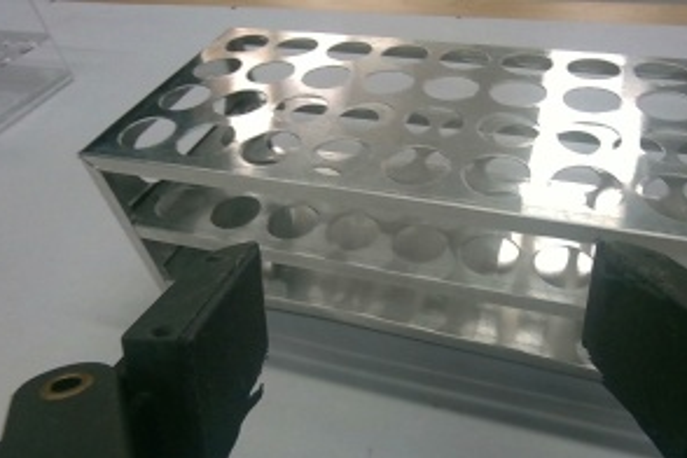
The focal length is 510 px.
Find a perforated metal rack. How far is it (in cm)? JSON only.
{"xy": [426, 169], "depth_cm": 14.5}
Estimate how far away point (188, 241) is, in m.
0.18
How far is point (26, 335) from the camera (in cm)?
20.8
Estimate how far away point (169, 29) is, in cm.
42.7
